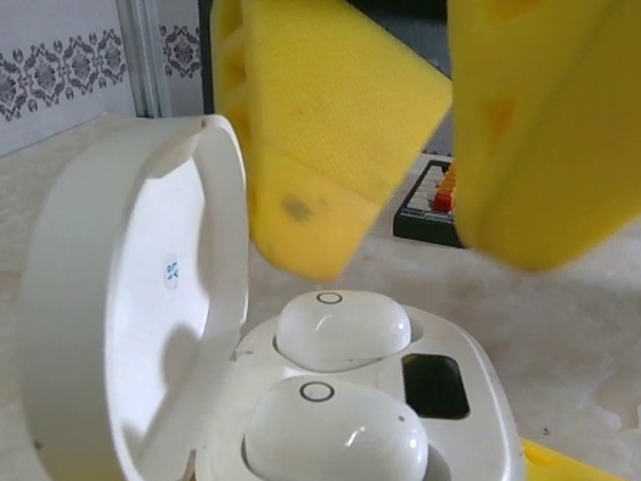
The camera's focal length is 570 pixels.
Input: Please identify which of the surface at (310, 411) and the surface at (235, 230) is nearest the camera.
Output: surface at (310, 411)
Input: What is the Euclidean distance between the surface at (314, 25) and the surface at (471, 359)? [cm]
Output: 7.0
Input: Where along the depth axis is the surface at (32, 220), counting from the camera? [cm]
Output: 51.1
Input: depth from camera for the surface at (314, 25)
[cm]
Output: 11.0
